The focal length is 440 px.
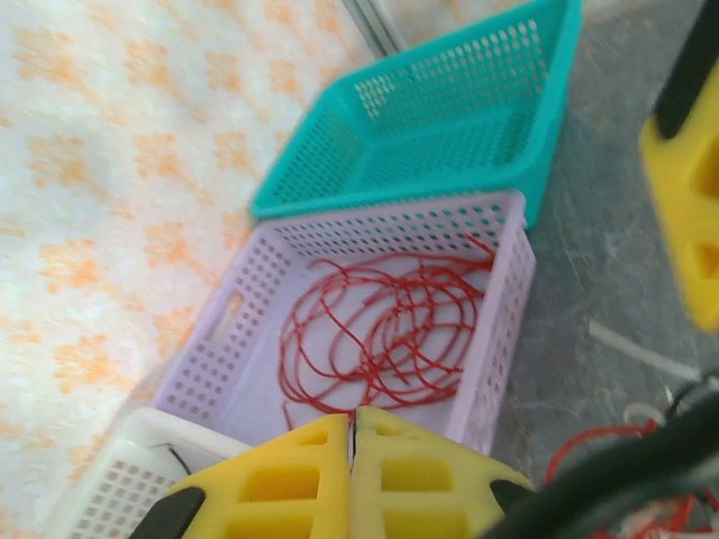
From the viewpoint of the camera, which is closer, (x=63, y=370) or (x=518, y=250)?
(x=518, y=250)

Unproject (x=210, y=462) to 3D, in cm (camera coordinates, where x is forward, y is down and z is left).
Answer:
(35.8, 15.6, 11.7)

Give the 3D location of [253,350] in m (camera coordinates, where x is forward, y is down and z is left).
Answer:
(0.530, 0.096, 0.121)

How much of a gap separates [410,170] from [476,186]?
24.8cm

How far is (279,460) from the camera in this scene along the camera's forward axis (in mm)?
71

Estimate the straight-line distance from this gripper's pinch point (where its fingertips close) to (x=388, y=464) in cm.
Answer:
2.5

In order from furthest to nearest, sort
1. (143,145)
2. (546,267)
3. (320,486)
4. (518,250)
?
(143,145)
(546,267)
(518,250)
(320,486)

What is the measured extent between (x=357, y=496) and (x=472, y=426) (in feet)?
0.803

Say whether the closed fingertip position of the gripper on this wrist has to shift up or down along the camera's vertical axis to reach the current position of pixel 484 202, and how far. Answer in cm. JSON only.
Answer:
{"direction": "up", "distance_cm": 9.0}

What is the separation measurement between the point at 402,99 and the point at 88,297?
447mm

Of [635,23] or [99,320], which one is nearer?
[99,320]

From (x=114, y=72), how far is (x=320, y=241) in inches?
10.80

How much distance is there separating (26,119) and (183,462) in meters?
0.345

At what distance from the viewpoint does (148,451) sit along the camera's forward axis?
418 mm

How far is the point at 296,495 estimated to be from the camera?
2.72 inches

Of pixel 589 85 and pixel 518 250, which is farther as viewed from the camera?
pixel 589 85

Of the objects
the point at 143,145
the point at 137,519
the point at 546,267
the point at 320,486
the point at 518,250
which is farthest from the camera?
the point at 143,145

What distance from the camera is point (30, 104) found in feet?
1.268

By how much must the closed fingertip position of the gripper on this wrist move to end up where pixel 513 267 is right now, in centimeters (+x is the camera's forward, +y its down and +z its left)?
(24.5, -3.7, -12.1)

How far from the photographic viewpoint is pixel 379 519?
5.5 cm

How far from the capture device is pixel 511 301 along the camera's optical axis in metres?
0.341

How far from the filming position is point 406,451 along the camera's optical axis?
0.236 ft

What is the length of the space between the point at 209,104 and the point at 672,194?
20.71 inches

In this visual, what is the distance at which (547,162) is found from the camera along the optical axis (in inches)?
16.55

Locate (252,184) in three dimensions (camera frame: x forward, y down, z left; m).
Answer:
(0.562, -0.109, 0.130)

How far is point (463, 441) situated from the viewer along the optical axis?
27.0 cm

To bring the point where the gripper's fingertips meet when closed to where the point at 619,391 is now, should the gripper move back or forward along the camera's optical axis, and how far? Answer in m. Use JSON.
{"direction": "forward", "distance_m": 0.200}
